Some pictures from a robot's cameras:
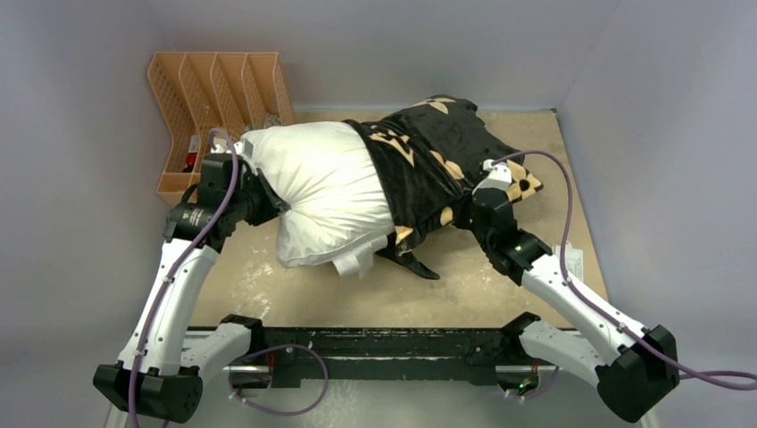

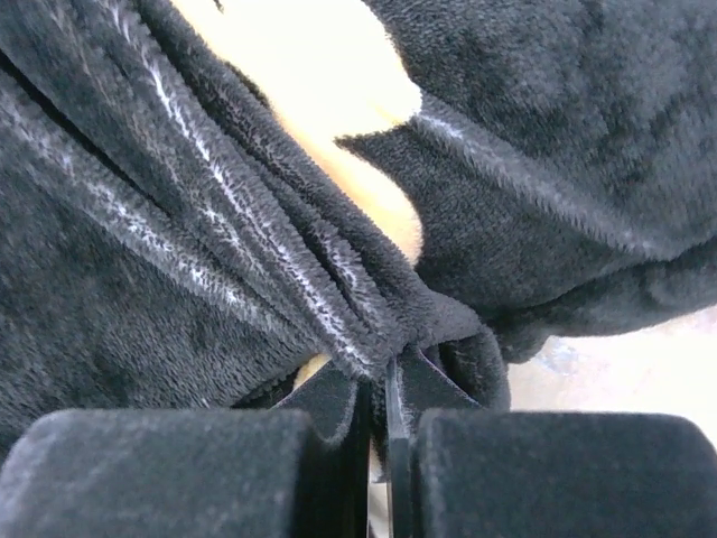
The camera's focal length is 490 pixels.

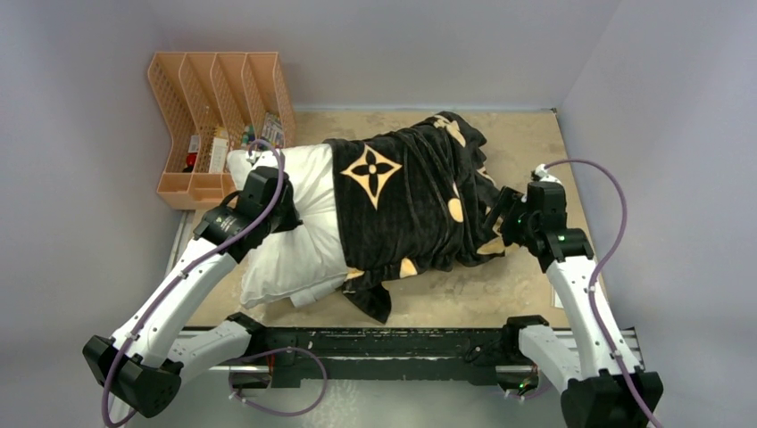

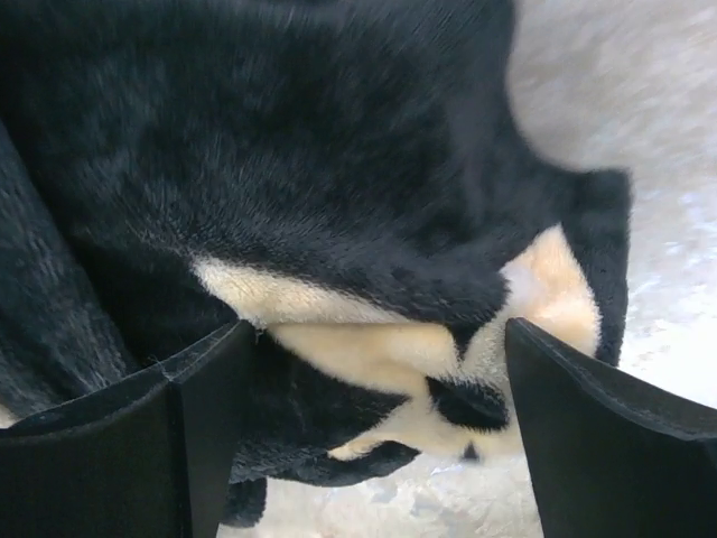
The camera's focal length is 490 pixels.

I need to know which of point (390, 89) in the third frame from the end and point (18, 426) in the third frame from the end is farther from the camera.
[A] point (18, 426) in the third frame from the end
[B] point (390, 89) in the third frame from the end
A
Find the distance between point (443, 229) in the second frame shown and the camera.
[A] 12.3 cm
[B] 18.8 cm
A
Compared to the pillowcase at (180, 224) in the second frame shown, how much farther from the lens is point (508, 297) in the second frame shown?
2.0 cm
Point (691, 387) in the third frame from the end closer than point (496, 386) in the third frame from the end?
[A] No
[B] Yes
A
